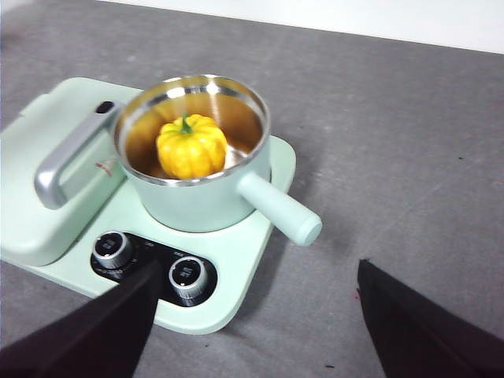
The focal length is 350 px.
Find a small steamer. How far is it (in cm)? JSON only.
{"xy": [193, 205], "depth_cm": 33.4}
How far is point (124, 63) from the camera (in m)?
0.687
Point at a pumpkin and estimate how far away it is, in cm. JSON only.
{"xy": [190, 146], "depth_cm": 38.2}
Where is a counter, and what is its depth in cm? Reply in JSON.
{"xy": [409, 157], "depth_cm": 50.1}
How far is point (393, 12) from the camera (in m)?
0.662
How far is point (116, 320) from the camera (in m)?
0.092
